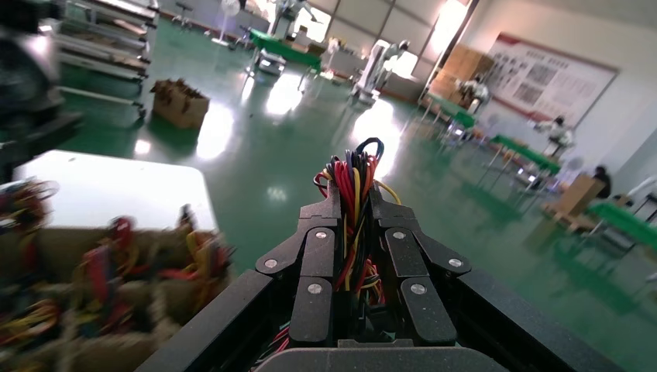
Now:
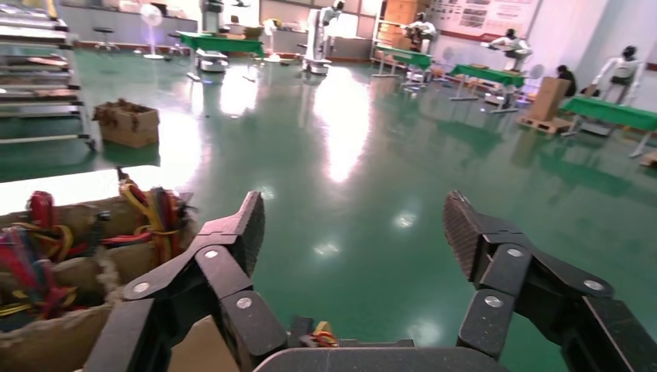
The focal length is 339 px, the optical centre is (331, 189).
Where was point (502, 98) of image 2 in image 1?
[533, 179]
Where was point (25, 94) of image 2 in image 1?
[103, 55]
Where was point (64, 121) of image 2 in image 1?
[125, 83]
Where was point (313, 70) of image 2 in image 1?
[361, 97]
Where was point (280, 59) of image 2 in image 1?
[333, 76]
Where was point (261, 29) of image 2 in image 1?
[325, 46]
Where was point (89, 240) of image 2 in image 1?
[151, 270]
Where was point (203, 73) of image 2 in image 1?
[259, 71]
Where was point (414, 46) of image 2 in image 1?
[463, 102]
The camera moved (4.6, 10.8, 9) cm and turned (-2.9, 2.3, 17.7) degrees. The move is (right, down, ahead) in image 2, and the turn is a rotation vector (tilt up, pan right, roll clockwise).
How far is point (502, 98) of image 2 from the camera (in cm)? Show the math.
Same point in image 1: (533, 179)
Lens distortion: small
With the camera's turn undone = (533, 179) rotated by (2.9, -2.3, -17.7) degrees = (502, 104)
Parallax in y = 104 - 98 = 6 px, too small to triangulate
Depth ≈ 687.5 cm
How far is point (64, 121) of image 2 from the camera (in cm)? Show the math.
Same point in image 1: (125, 83)
Lens distortion: small
With the camera's turn undone = (125, 83) rotated by (2.9, -2.3, -17.7) degrees = (77, 134)
Parallax in x = 77 - 64 = 13 px
Pixels from centre = 77 - 331 = -254 px
Depth = (focal length × move right - pixels from centre × move ahead) / parallax = (339 × 4.6 - (-254) × 9) / 13 = (1559.4 - (-2286)) / 13 = 3845.4 / 13 = 295.8 cm
